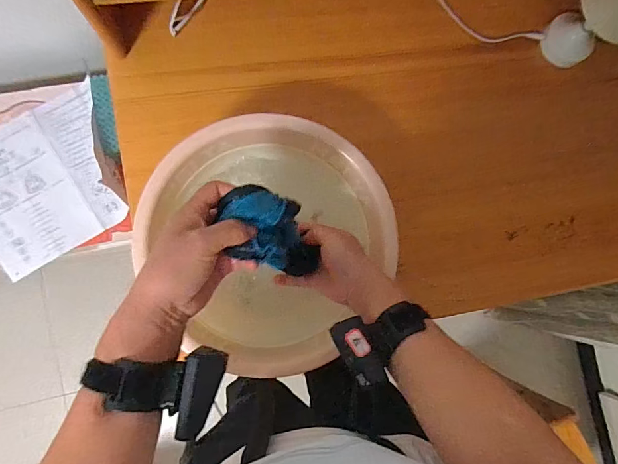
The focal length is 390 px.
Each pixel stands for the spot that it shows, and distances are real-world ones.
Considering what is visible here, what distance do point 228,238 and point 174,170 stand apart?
190 millimetres

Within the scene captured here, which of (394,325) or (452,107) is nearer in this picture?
(394,325)

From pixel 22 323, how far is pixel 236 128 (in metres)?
1.446

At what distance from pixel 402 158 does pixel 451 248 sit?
0.170 meters

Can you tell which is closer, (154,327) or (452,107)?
(154,327)

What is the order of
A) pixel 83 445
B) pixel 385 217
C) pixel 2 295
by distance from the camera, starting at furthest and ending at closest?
pixel 2 295, pixel 385 217, pixel 83 445

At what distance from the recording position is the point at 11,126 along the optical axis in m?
0.806

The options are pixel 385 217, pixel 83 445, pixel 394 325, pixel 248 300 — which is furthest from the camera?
pixel 248 300

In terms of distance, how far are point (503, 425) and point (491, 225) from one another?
396 millimetres

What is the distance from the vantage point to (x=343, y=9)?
634 millimetres

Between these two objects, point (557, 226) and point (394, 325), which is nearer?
point (394, 325)

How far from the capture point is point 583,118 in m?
0.634

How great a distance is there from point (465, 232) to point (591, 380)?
1.128m

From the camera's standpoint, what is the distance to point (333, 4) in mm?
628

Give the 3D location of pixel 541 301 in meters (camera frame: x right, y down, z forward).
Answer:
(0.598, 0.180, 1.015)

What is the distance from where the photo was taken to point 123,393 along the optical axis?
288 mm

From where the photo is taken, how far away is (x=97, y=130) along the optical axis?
0.731 meters

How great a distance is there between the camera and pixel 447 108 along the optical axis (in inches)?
26.34

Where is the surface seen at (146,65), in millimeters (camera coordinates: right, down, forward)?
(-237, -242, 575)

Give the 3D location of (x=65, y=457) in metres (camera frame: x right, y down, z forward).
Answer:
(-0.167, 0.155, 0.270)

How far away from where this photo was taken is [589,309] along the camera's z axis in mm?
888

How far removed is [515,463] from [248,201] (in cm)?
29.4

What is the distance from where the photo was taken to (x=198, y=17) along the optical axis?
595 millimetres
